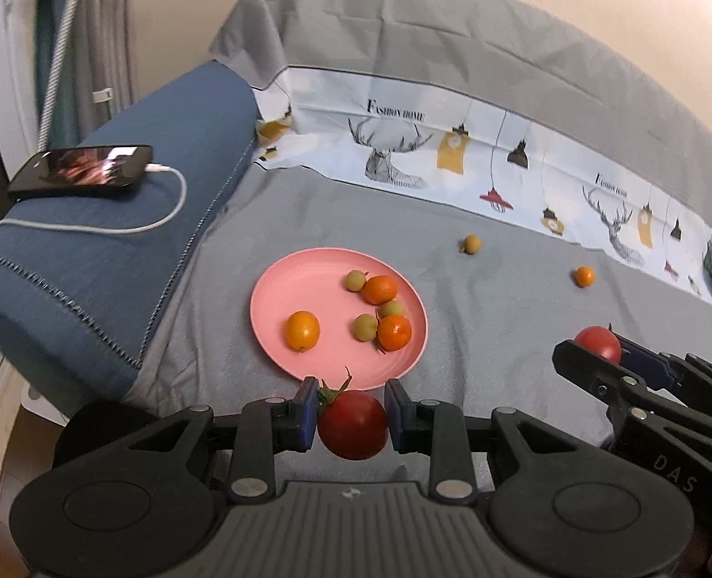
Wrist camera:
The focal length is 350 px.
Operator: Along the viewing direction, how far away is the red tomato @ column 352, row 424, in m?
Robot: 0.125 meters
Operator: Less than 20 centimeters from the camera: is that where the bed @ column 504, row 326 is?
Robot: No
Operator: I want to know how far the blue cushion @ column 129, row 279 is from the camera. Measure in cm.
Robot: 25.4 centimeters
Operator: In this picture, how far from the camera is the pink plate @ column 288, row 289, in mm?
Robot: 402 millimeters
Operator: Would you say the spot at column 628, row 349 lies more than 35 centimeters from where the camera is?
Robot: No
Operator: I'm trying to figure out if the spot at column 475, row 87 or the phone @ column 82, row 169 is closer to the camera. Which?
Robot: The phone @ column 82, row 169
